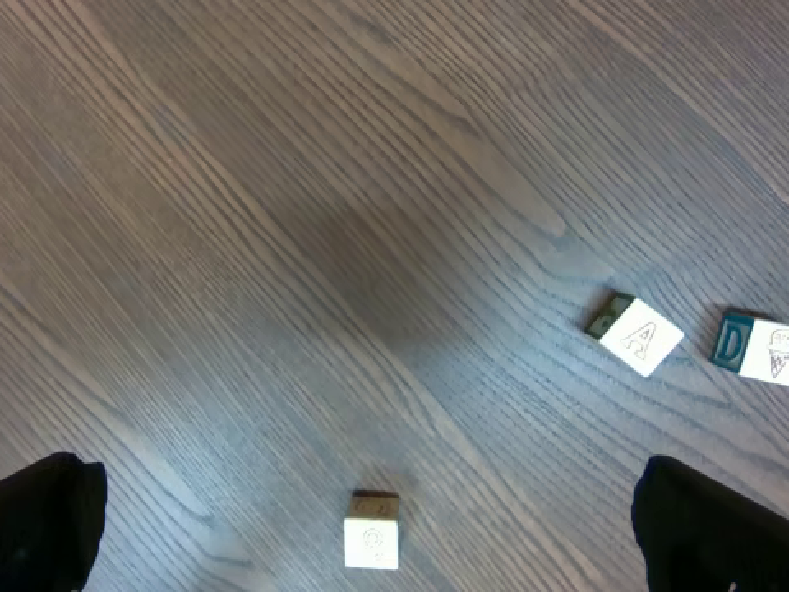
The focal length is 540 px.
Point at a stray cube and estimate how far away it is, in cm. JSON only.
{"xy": [633, 331], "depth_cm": 27.1}
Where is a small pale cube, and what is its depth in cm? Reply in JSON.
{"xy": [370, 523], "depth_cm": 30.3}
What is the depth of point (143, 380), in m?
0.350
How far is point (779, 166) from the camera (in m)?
0.282
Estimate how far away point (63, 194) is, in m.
0.347
